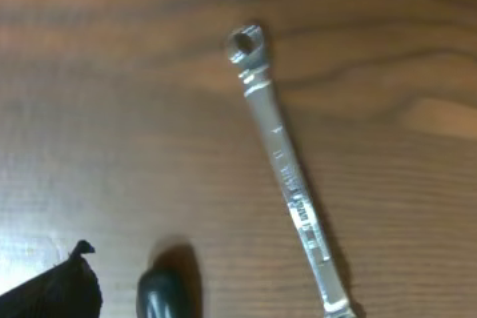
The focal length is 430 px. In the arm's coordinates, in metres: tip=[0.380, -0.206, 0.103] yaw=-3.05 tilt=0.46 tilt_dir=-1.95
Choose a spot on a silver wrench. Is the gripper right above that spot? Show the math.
Silver wrench: at (247, 45)
Going straight down, the gripper lands at: (246, 204)
Error right in the image ≈ 0.000 m
Error up in the image ≈ 0.073 m
Image right, in the arm's axes = (cos(yaw), sin(yaw)) = (cos(-3.05), sin(-3.05)) = (-0.996, -0.091)
Image up, in the arm's axes = (-sin(yaw), cos(yaw)) = (0.091, -0.996)
Move = error right · image right + error up · image up = 0.000 · (-0.996, -0.091) + 0.073 · (0.091, -0.996) = (0.007, -0.073) m
Target = tip + move = (0.380, -0.206) + (0.007, -0.073) = (0.387, -0.279) m
Length of the move = √(0.007² + (-0.073)²) = 0.073 m
Lined up (within 0.02 m)? 0.073 ≥ 0.02, so no
